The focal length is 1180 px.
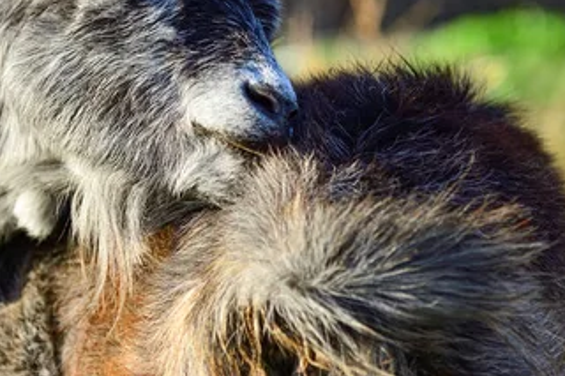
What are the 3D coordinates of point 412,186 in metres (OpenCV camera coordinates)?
(0.27, 0.00, 2.49)

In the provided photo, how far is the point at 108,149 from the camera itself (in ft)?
9.64

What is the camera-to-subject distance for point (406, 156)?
2608mm

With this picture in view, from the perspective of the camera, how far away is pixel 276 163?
2.54 m

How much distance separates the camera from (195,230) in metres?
2.71

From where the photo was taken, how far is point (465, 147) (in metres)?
2.73

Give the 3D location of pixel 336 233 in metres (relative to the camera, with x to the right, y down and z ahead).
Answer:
(0.10, 0.09, 2.22)

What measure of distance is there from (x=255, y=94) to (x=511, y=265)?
79cm

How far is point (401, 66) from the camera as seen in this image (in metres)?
3.28

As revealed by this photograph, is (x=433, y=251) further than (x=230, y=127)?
No

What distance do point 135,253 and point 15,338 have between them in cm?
49

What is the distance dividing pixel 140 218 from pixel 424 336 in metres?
0.91

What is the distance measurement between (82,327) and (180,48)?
2.43 ft

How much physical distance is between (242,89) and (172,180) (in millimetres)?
282

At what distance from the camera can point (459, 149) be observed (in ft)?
8.89

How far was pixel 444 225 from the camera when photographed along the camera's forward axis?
2302mm

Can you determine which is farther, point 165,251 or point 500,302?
point 165,251

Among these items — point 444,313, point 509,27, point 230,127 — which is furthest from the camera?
point 509,27

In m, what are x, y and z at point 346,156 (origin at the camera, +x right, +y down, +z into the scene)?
(0.14, -0.07, 2.58)

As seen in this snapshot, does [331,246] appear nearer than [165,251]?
Yes

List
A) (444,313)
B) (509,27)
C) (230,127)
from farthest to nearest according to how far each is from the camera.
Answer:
(509,27), (230,127), (444,313)

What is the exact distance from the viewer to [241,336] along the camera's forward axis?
2.28 meters

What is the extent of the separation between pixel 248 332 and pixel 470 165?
2.26ft
